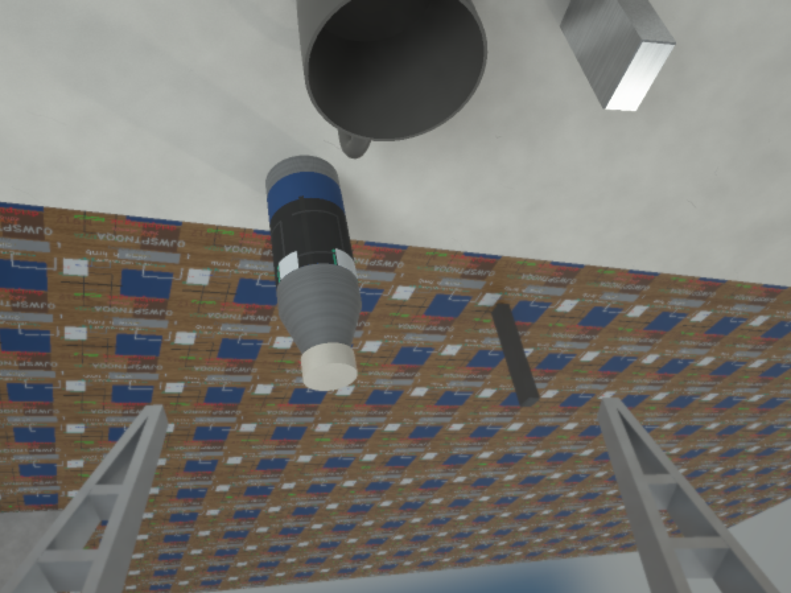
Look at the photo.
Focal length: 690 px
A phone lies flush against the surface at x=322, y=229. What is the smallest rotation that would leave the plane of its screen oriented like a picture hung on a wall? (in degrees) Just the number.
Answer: 0
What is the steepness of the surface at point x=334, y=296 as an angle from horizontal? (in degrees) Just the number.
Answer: 69
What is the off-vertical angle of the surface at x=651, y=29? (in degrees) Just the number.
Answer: 0
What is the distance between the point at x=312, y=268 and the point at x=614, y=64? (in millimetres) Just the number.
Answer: 190
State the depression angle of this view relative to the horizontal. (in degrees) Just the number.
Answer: 35
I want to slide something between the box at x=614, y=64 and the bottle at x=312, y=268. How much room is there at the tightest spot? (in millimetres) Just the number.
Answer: 161
